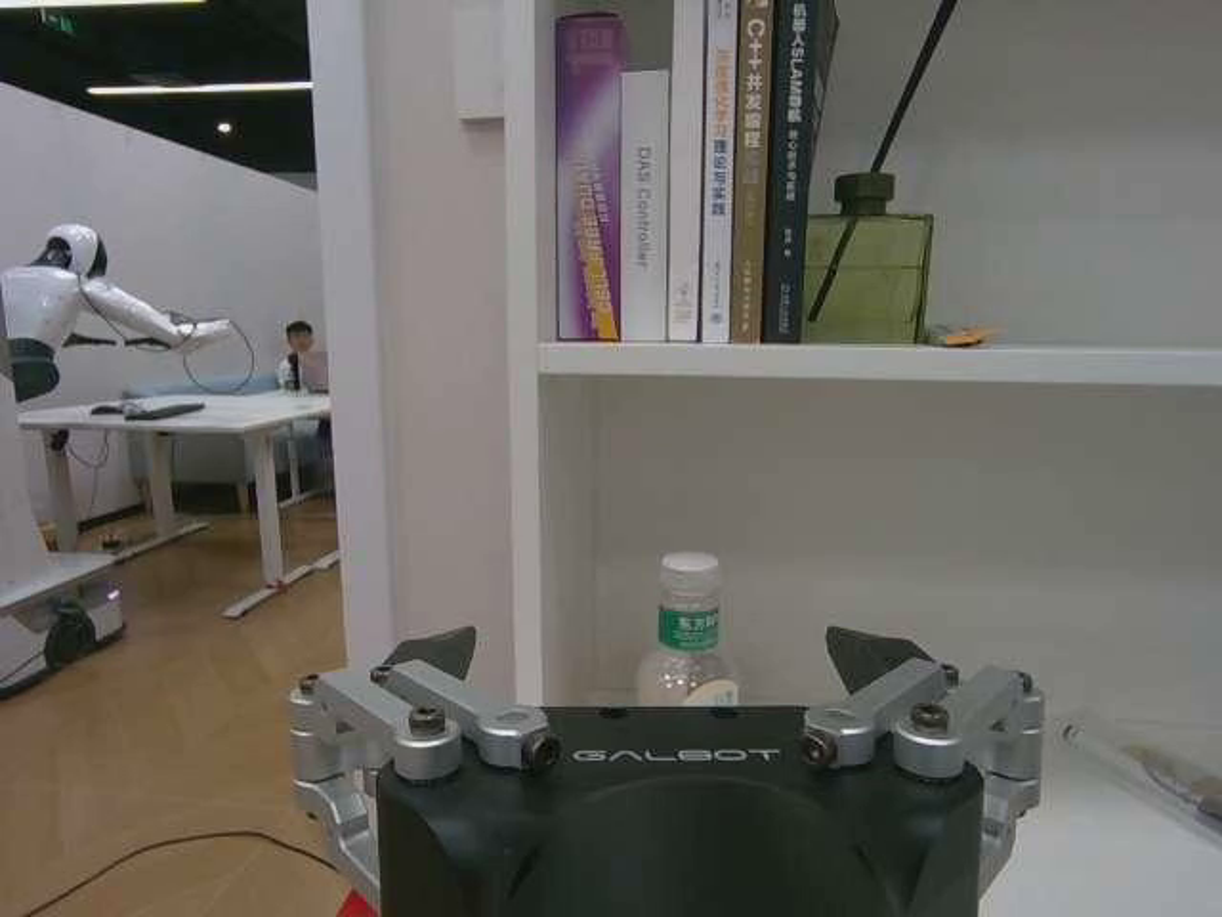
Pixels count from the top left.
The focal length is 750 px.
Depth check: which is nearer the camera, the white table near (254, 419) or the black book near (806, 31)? The black book.
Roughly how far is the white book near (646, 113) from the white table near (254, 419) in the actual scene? 296.9 centimeters.
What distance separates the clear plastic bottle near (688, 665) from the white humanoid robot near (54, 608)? 262.6 centimeters.
